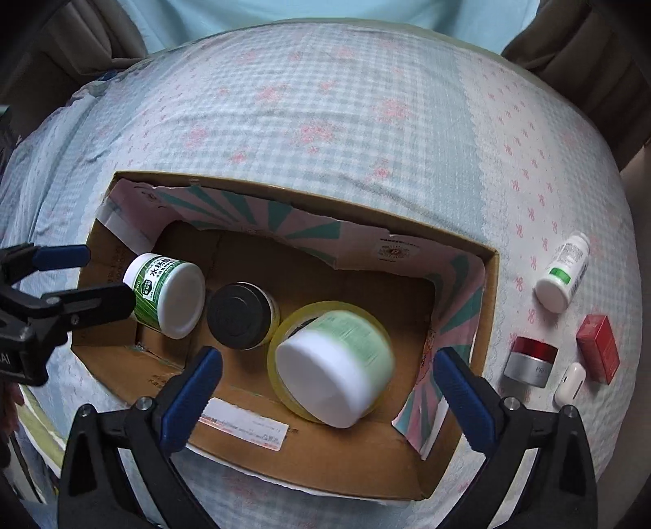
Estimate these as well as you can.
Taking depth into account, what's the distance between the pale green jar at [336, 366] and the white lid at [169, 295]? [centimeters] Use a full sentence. The Euclidean distance from the pale green jar at [336, 366] to the white lid at [169, 295] measures 13.6 cm.
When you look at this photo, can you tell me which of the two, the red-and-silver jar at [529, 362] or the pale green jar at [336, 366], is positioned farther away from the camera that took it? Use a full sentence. Depth comparison of the red-and-silver jar at [529, 362] and the pale green jar at [336, 366]: the farther is the red-and-silver jar.
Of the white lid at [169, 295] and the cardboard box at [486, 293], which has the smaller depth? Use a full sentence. Of the white lid at [169, 295] and the cardboard box at [486, 293], the one in front from the camera's view is the cardboard box.
